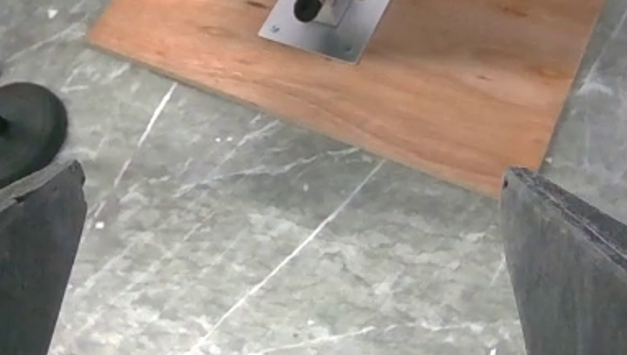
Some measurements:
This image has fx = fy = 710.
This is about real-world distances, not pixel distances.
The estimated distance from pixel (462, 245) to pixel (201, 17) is 12.7 inches.
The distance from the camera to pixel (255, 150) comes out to 24.0 inches.
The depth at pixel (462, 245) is 21.1 inches.
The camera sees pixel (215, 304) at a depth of 22.0 inches.
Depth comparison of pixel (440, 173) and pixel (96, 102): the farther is pixel (96, 102).
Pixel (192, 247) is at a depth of 22.9 inches.
